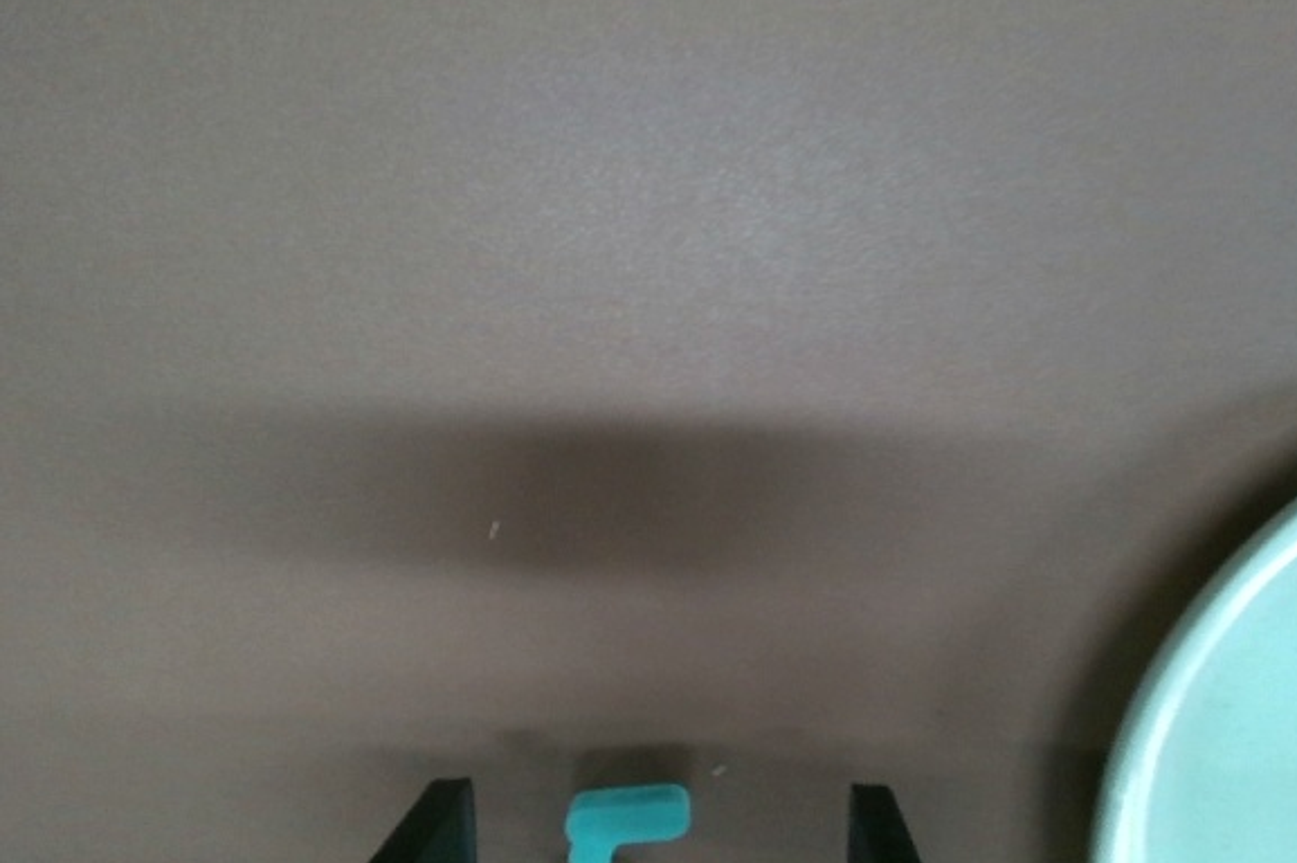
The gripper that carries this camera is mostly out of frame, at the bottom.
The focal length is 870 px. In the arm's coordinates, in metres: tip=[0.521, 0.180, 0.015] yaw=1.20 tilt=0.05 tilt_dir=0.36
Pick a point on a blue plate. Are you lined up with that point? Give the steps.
Blue plate: pixel (1275, 715)
Spot straight below the gripper: (669, 777)
Error right in the picture ≈ 0.128 m
Error up in the picture ≈ 0.011 m
Picture right, in the arm's axes = (cos(yaw), sin(yaw)) = (cos(1.20), sin(1.20)) = (0.362, 0.932)
Picture up, in the arm's axes = (-sin(yaw), cos(yaw)) = (-0.932, 0.362)
Move = error right · picture right + error up · picture up = 0.128 · (0.362, 0.932) + 0.011 · (-0.932, 0.362) = (0.036, 0.123) m
Target = tip + move = (0.521, 0.180) + (0.036, 0.123) = (0.557, 0.303) m
Length of the move = √(0.036² + 0.123²) = 0.128 m
Lined up (within 0.02 m)? 0.128 ≥ 0.02, so no
